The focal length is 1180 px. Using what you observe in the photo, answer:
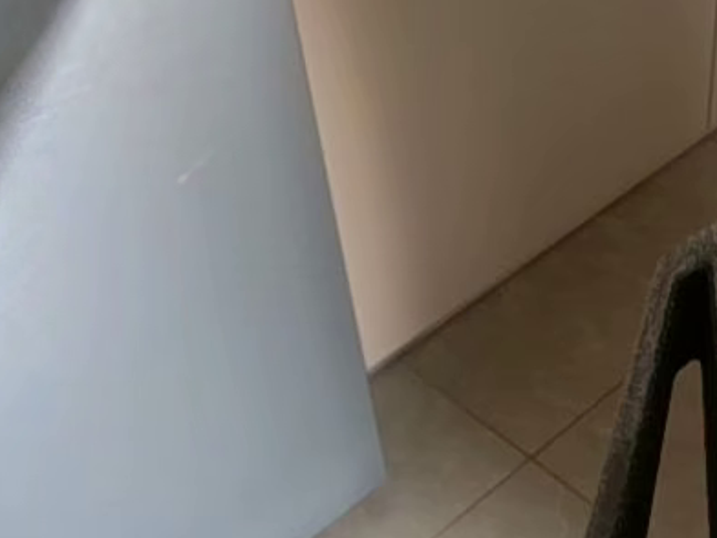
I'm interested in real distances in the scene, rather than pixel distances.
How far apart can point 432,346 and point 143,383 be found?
517mm

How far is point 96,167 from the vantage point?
88.6 centimetres

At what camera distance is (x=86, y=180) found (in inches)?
34.80

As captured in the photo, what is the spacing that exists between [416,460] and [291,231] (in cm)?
41.5

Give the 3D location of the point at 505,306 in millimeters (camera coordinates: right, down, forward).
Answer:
(187, 46, 1499)

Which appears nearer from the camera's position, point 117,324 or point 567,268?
point 117,324

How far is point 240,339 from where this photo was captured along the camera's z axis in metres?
1.059

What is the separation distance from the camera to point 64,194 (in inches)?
34.58

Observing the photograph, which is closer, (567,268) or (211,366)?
(211,366)

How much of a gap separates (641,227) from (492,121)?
41.3cm

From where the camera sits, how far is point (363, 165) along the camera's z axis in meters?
1.169

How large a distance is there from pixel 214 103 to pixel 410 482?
1.854 feet

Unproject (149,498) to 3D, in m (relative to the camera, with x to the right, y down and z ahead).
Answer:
(-0.172, 0.197, 1.082)

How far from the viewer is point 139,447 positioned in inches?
41.04

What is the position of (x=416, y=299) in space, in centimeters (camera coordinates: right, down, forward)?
(6.7, 3.2, 133.0)

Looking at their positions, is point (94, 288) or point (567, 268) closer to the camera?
point (94, 288)

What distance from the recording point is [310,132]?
996 millimetres

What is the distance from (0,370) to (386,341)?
19.67 inches

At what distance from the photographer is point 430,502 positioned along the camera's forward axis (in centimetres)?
130.9

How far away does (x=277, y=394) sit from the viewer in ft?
3.682

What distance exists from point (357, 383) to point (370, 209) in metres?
0.172
